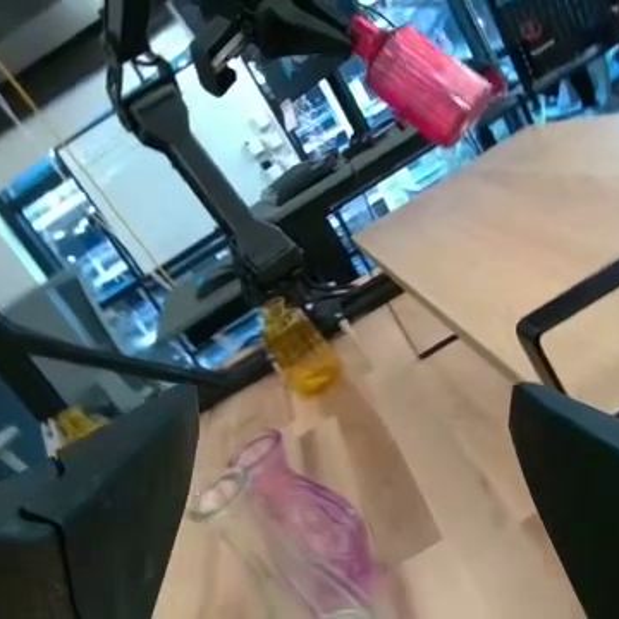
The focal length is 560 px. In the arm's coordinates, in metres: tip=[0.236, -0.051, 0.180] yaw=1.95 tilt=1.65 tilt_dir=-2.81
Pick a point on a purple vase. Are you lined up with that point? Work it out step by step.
Purple vase: pixel (305, 508)
Where the gripper would land if lowered vertically: (483, 604)
Gap right in the picture ≈ -0.088 m
Gap up in the picture ≈ 0.185 m
Picture right, in the arm's axes = (cos(yaw), sin(yaw)) = (cos(1.95), sin(1.95)) = (-0.370, 0.929)
Picture up, in the arm's axes = (-sin(yaw), cos(yaw)) = (-0.929, -0.370)
Move = gap right · picture right + gap up · picture up = -0.088 · (-0.370, 0.929) + 0.185 · (-0.929, -0.370) = (-0.139, -0.150) m
Goal = tip + move = (0.236, -0.051) + (-0.139, -0.150) = (0.097, -0.201) m
Length of the move = √((-0.139)² + (-0.150)²) = 0.205 m
Lined up (within 0.02 m)? 0.205 ≥ 0.02, so no
